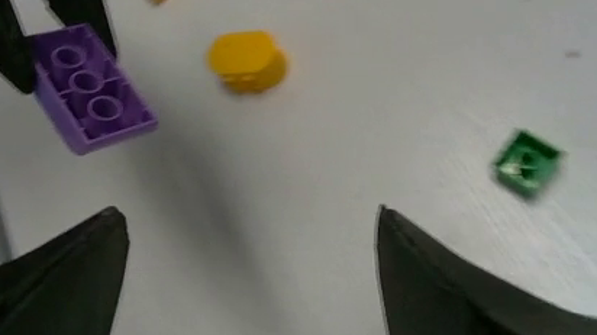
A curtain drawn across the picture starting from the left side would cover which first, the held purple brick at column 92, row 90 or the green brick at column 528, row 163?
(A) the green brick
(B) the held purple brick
(B) the held purple brick
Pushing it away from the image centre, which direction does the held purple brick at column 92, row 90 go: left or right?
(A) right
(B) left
(B) left
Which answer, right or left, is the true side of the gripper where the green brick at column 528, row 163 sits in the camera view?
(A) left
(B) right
(B) right
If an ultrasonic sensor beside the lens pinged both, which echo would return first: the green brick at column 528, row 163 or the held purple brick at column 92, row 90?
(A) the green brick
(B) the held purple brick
(B) the held purple brick
